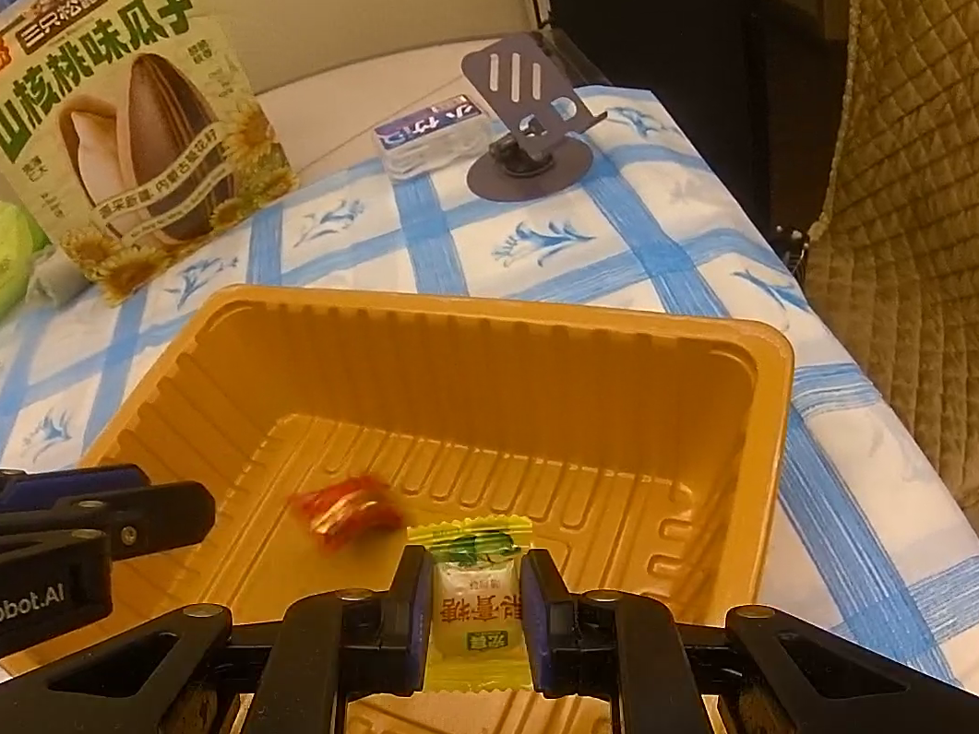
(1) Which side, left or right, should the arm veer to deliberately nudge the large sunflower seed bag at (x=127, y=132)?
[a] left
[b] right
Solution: [a]
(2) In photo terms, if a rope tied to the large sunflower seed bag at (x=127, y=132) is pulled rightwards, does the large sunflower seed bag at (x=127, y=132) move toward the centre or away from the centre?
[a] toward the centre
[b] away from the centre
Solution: [a]
